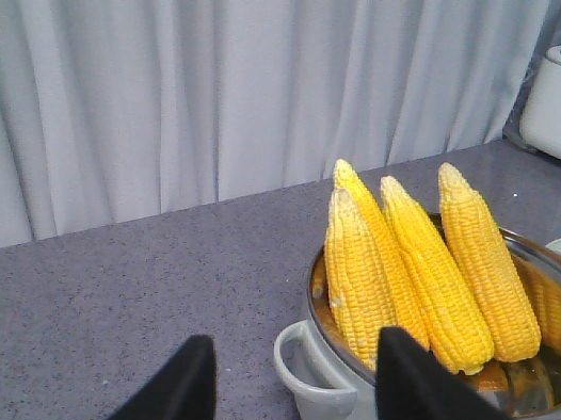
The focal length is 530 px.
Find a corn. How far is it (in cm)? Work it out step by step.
Location: (461, 343)
Edge pixels: (411, 197), (471, 374)
Span in pixels = √((471 − 411)² + (374 − 197)²) = 187 px
Real span ≈ 16.1 cm
Distance = focal length × real span / span in pixels = 530 × 16.1 / 187 = 45.6 cm
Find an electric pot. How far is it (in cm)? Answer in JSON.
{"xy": [551, 388], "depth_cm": 43.9}
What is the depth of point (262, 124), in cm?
73.1
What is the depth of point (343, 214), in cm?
40.4
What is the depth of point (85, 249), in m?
0.667
